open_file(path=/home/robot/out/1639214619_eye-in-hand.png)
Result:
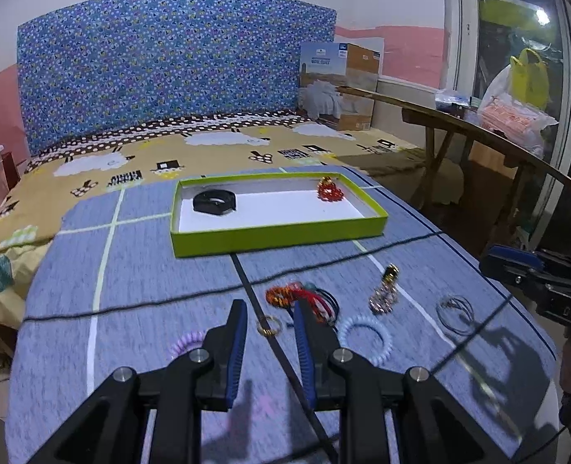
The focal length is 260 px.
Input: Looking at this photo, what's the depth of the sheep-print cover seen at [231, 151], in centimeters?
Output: It's about 84cm away.
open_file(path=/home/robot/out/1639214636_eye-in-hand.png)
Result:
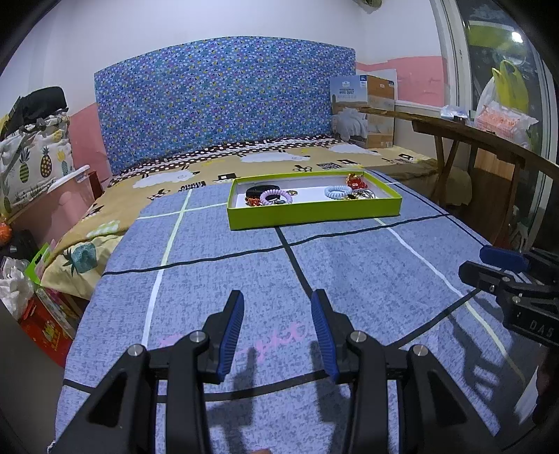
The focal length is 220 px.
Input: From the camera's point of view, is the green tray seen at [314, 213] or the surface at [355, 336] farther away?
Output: the green tray seen at [314, 213]
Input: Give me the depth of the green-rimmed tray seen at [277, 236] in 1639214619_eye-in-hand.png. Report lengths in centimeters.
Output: Roughly 29cm.
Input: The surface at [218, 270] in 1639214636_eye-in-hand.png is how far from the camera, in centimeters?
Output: Depth: 23cm.
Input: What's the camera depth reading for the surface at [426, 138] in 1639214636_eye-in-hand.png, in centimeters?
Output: Maybe 105cm.
